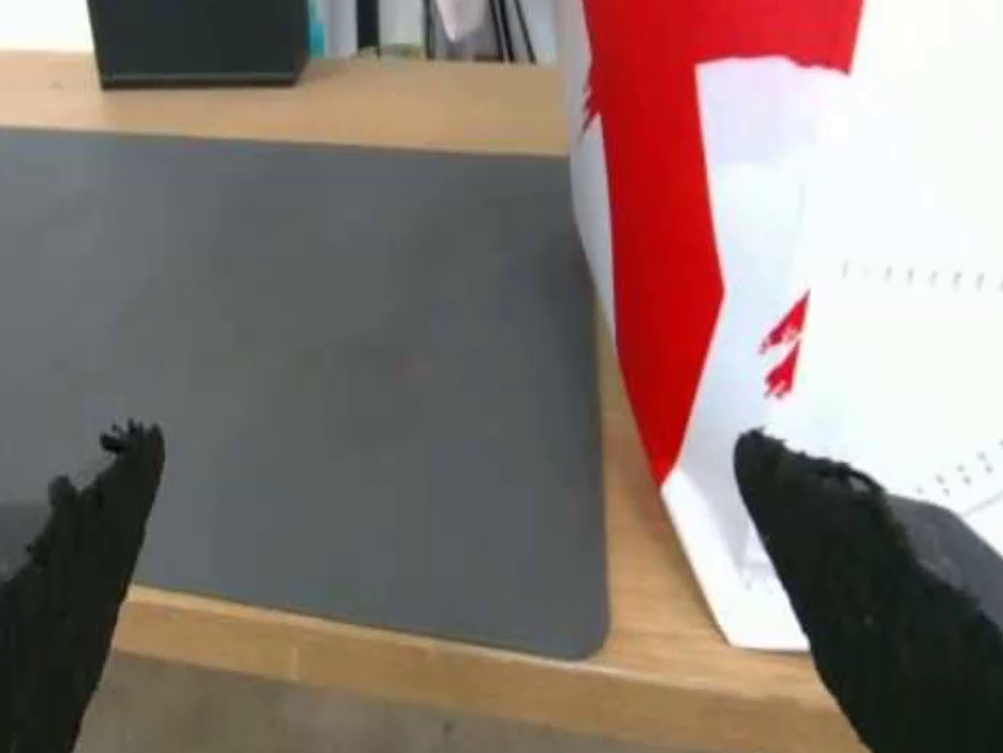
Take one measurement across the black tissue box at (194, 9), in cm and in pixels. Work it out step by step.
Actual size ≈ 21.8 cm
Endpoints: (88, 11), (306, 8)
Size in pixels = √((306 − 88)² + (11 − 8)²) = 218 px
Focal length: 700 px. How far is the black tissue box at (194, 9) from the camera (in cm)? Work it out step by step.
Distance from the camera = focal length × actual size ÷ size in pixels = 700 × 21.8 ÷ 218 = 70.0 cm
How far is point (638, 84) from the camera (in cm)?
21.0
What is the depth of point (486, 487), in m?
0.298
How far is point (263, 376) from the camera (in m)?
0.353
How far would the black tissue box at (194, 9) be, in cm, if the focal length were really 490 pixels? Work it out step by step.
Distance from the camera = focal length × actual size ÷ size in pixels = 490 × 21.8 ÷ 218 = 49.0 cm
